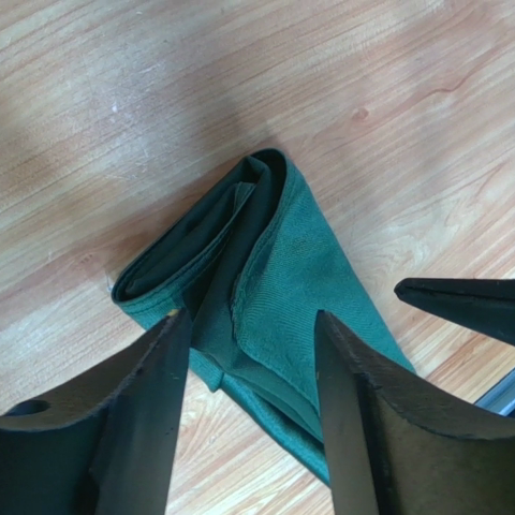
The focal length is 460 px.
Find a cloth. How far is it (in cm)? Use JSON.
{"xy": [246, 265], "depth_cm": 17.7}
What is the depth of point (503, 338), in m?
0.179
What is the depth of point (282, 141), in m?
0.197
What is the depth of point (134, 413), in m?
0.076
